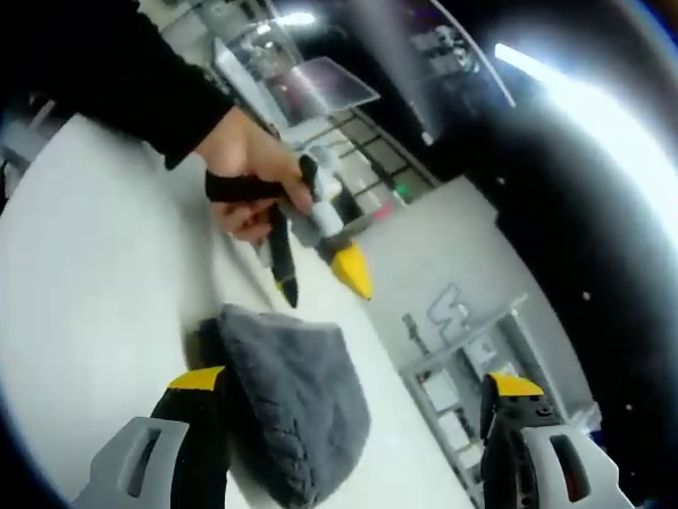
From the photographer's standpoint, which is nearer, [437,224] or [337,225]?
[337,225]

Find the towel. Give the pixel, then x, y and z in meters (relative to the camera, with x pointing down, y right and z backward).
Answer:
(290, 408), at (0.102, -0.034, -0.135)

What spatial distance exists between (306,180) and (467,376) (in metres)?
2.766

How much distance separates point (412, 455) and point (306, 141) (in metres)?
5.225

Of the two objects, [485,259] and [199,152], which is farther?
[485,259]

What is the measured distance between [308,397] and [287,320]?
7.8 centimetres

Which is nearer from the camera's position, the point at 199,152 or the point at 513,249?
the point at 199,152

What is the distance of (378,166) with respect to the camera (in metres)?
3.978

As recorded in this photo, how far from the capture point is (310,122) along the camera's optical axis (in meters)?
0.475

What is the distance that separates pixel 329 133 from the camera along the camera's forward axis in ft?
15.119

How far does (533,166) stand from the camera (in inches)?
67.84

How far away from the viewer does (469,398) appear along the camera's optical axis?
202.1 cm

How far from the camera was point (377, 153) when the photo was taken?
4.078 metres

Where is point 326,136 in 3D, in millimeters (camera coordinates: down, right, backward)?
(-2448, -281, -4594)

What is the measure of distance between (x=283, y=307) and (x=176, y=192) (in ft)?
0.755

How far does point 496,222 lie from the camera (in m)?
2.559

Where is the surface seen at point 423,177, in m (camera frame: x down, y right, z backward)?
(-1.276, 1.368, -3.662)

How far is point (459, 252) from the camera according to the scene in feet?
8.552
